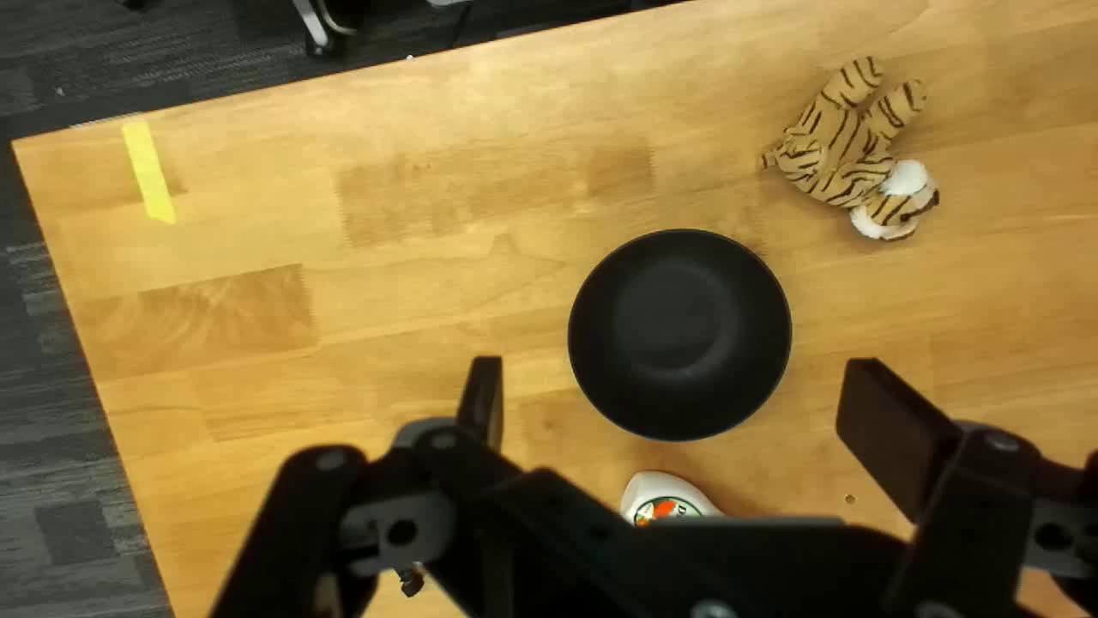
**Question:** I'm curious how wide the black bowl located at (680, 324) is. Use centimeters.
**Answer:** 17.3

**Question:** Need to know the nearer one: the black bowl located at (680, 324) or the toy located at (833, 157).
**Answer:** toy

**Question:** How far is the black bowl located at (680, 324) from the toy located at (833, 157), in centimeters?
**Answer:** 17.9

